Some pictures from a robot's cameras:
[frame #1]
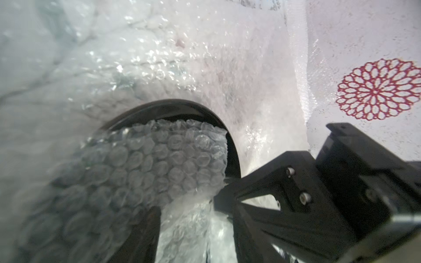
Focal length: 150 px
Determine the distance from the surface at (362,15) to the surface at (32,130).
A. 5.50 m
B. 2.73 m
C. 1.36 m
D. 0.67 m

D

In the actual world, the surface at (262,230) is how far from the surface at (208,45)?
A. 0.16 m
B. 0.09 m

A

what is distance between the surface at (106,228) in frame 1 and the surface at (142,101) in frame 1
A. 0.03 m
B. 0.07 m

B

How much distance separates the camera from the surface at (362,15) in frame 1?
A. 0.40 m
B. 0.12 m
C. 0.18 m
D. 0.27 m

A

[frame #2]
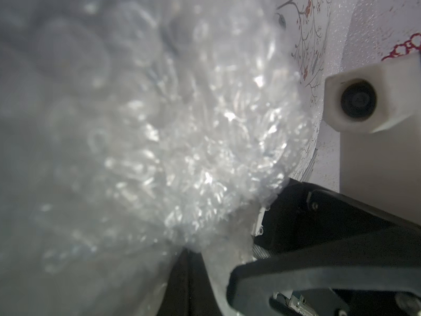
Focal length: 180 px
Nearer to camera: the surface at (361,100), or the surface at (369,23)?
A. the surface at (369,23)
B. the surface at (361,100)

B

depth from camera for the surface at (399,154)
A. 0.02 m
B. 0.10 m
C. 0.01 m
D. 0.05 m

B

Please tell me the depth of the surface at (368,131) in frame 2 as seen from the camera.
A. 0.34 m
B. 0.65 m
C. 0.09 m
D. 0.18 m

C

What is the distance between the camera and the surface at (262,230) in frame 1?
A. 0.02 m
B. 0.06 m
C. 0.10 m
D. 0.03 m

C

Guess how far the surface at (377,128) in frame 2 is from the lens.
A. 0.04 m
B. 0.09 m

B

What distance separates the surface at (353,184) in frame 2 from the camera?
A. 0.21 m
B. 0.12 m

B

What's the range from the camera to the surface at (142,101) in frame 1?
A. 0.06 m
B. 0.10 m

B

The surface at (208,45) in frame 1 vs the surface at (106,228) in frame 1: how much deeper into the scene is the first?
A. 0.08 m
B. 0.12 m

A

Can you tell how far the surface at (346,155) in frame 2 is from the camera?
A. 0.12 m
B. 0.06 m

A

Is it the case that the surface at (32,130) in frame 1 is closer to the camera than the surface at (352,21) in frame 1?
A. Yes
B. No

A

